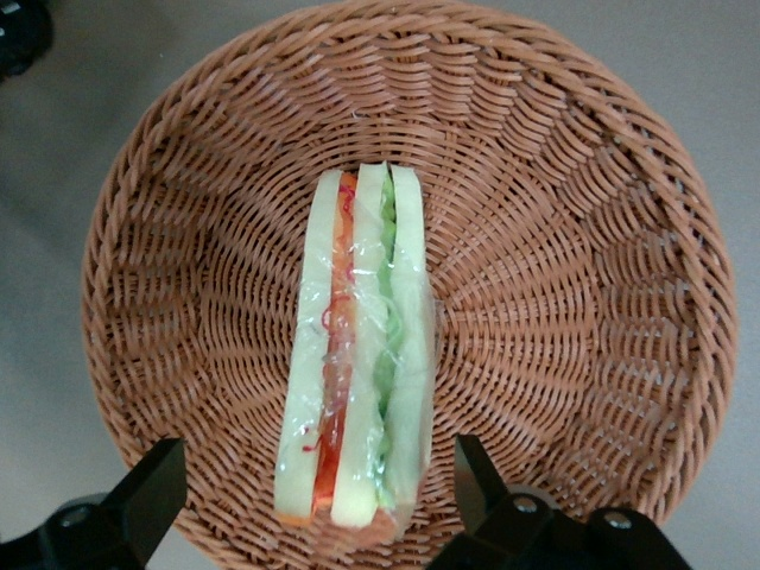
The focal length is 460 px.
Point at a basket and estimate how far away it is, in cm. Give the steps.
Location: (570, 238)
Edge pixels: (83, 336), (717, 228)
Size in the image = sqrt((717 - 83)^2 + (336 - 228)^2) = 643 px
Physical size ≈ 28.7 cm
Distance = focal length * physical size / size in the image = 460 * 28.7 / 643 = 20.5 cm
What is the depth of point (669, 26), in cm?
21.4
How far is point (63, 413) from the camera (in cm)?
30.4
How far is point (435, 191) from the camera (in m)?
0.228
